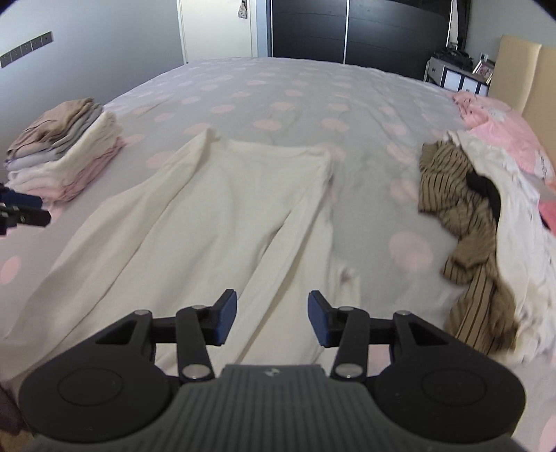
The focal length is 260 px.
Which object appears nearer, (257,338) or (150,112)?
(257,338)

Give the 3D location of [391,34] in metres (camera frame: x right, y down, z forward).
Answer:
(0.973, -1.681, 1.548)

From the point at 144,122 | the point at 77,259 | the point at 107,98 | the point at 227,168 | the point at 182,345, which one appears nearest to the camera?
the point at 182,345

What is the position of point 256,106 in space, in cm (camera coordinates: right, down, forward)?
(-5.4, -37.4, 69.7)

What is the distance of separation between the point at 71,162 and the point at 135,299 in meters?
0.33

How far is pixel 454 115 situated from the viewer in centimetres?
77.4

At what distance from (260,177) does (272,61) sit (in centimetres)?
111.9

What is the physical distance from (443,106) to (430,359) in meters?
1.18

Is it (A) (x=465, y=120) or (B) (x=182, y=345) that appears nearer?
(B) (x=182, y=345)

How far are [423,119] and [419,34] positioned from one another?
165.6 cm

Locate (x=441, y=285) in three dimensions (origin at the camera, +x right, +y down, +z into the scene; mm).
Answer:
(223, 69, 295)

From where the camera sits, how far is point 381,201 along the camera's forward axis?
41.0cm

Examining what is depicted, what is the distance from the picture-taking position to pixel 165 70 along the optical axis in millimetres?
2042

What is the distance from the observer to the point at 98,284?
0.30 m

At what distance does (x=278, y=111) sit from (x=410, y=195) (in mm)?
438

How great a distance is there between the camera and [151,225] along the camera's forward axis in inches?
14.70

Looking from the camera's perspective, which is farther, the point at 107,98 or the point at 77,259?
the point at 107,98

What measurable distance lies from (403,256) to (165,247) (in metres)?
0.33

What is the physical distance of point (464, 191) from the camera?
0.35 m

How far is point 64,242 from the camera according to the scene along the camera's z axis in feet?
1.15

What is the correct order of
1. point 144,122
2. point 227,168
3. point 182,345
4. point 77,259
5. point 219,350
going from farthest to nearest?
point 144,122, point 227,168, point 77,259, point 219,350, point 182,345

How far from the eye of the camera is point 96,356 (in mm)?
52

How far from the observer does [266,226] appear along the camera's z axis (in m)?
0.37
